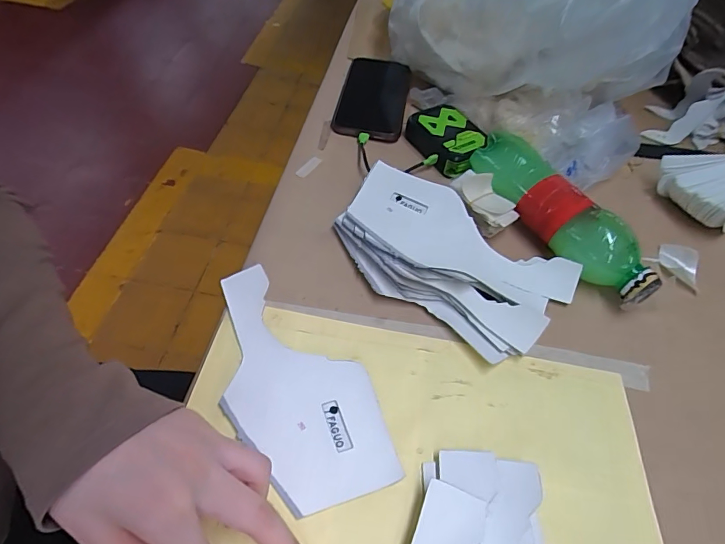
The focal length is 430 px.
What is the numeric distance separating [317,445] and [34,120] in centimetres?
184.9

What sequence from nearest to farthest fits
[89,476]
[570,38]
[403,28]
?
[89,476], [570,38], [403,28]

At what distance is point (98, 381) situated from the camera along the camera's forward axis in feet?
0.776

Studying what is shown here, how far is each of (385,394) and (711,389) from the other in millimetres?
261

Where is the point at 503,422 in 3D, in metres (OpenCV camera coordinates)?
(0.102, 0.109, 0.313)

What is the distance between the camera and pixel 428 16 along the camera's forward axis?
1.752ft

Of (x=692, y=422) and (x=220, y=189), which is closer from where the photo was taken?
(x=692, y=422)

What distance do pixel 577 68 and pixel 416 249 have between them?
26.3 cm

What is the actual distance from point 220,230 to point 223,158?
0.298m

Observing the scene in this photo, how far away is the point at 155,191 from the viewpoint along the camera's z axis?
1.384 metres

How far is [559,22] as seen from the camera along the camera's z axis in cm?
37.6

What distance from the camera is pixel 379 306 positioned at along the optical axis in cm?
36.2

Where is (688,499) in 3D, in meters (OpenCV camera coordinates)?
(0.218, 0.152, 0.289)

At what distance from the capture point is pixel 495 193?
1.366ft

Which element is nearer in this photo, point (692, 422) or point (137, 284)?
point (692, 422)

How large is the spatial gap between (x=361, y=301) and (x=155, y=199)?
4.028ft

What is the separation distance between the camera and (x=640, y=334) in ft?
1.215

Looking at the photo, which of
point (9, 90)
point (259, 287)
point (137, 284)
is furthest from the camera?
point (9, 90)

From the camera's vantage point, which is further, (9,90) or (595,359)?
(9,90)

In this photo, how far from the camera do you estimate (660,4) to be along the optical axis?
14.36 inches

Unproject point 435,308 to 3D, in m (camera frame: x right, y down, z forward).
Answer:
(0.061, 0.031, 0.362)

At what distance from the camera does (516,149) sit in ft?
1.407

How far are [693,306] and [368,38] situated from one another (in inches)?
22.12
